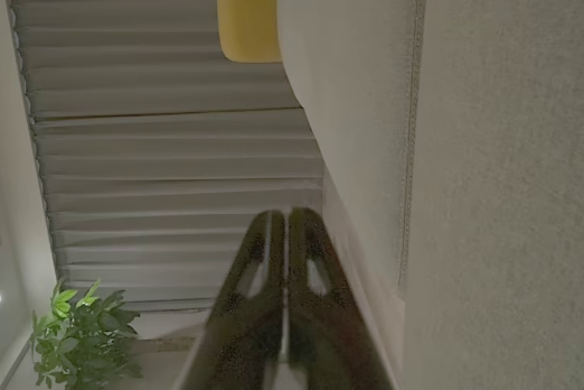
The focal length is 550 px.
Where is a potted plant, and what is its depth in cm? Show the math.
Pixel: (83, 335)
Edge pixels: (33, 355), (130, 349)
Size in the image = sqrt((130 - 33)^2 + (355 - 349)^2) = 97 px
Real size ≈ 56.9 cm
Distance = focal length * real size / size in the image = 550 * 56.9 / 97 = 322.6 cm
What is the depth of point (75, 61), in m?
3.51
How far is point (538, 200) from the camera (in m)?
0.22
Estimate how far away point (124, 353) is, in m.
3.48
